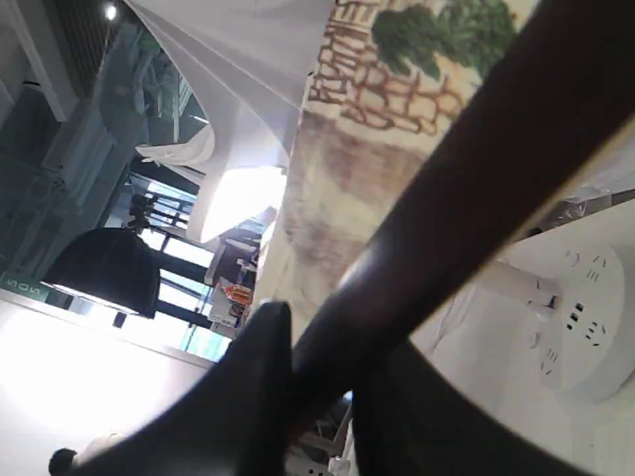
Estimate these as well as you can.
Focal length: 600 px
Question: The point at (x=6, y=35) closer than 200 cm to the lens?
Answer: No

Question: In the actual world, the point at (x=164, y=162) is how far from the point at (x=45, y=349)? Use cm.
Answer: Approximately 165.7 cm

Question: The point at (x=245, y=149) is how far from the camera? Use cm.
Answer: Approximately 257.8 cm

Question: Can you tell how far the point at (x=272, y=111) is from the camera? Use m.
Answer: Approximately 2.266 m

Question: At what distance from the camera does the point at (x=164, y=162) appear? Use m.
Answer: Approximately 2.930 m

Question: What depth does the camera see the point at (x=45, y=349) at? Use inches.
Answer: Approximately 149.5 in

